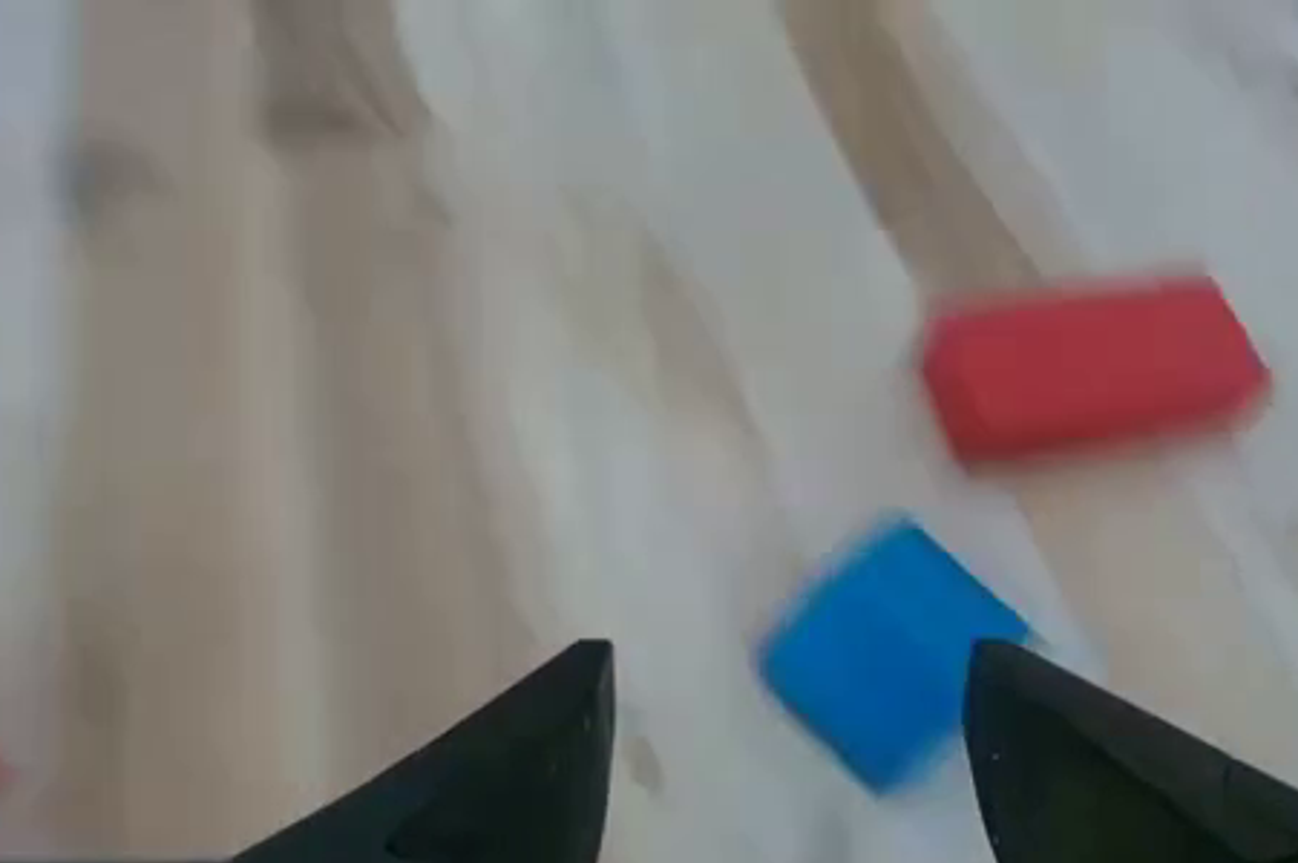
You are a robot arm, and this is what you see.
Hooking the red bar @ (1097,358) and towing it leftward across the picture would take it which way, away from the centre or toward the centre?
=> toward the centre
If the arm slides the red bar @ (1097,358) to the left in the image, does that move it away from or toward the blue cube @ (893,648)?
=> toward
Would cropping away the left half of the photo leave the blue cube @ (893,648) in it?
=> yes
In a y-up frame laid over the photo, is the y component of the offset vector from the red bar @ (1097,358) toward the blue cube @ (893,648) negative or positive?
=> negative
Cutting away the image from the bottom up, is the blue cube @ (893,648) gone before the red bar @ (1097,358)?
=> yes
